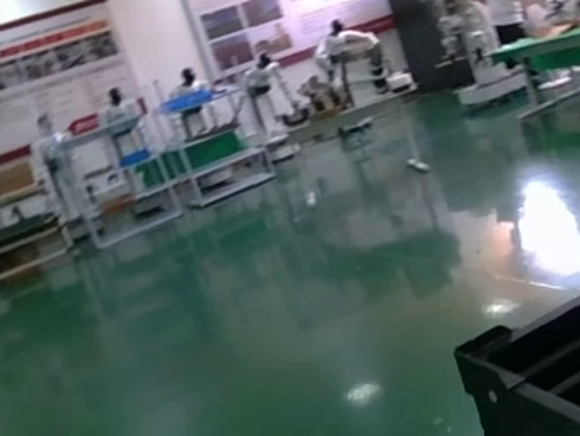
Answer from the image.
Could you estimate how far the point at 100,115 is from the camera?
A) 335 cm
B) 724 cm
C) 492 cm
B) 724 cm
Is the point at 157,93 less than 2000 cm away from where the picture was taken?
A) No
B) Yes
B) Yes
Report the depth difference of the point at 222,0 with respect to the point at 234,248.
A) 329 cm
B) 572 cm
A) 329 cm
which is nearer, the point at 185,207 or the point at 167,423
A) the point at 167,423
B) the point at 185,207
A) the point at 167,423
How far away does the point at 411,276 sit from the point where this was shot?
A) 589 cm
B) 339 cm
B) 339 cm
